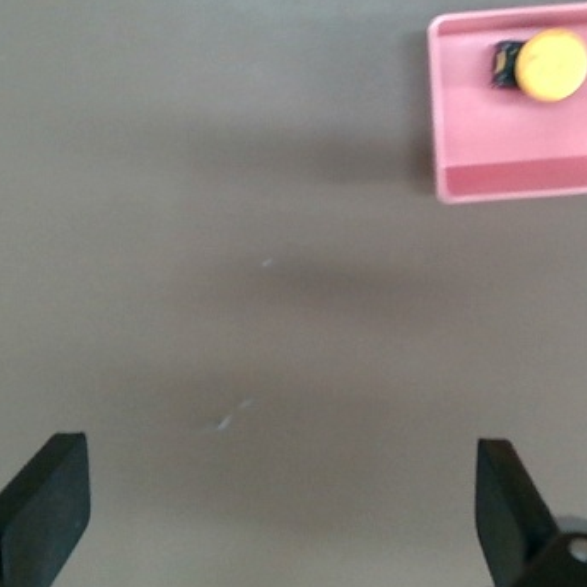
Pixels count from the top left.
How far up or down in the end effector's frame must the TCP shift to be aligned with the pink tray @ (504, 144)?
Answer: For the arm to point straight at the pink tray @ (504, 144), its up/down shift in the gripper's own frame is 2.9 inches up.
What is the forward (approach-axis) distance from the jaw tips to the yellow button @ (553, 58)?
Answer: The approach-axis offset between the TCP and the yellow button @ (553, 58) is 8.5 inches.
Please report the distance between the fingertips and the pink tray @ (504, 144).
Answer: The distance separating the pink tray @ (504, 144) from the fingertips is 13.3 inches.
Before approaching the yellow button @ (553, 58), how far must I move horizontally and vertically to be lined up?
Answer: Aligning the claw with the yellow button @ (553, 58) in the gripper frame takes 5.4 inches right and 4.8 inches up.
